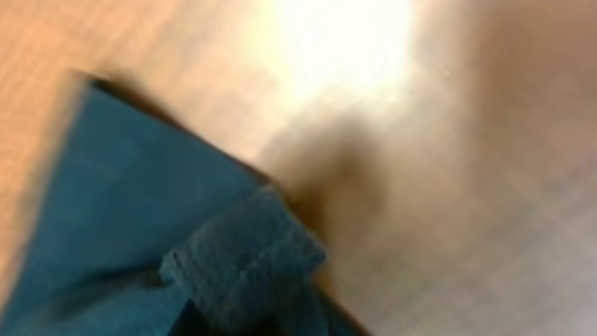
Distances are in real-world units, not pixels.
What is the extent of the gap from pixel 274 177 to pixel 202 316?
56 mm

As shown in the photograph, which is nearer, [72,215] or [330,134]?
[330,134]

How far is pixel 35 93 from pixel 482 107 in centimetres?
12.5

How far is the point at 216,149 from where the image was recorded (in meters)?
0.132

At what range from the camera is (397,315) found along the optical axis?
12.9 cm

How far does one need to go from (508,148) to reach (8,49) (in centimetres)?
14.3

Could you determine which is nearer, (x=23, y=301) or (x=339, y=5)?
(x=339, y=5)

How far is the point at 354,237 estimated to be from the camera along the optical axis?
12.7cm

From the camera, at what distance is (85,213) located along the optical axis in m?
0.147

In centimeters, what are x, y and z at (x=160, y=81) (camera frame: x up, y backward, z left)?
(2.4, -13.1, 3.8)

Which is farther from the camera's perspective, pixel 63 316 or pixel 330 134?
pixel 63 316

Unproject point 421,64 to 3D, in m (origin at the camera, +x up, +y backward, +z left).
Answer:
(0.023, -0.113, -0.027)

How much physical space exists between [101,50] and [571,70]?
0.115m

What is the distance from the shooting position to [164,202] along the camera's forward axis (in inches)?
5.45

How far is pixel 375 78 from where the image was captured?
11.6 centimetres

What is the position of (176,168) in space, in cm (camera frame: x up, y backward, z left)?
(0.0, -13.5, 3.4)

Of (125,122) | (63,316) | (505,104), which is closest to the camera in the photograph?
(505,104)

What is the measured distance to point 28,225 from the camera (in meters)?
0.156

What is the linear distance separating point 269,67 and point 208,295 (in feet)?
0.198

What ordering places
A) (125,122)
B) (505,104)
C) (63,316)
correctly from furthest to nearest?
(63,316), (125,122), (505,104)

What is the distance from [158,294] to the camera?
14.3 cm

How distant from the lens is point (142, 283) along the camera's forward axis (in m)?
0.148

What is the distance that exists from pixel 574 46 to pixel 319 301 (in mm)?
82
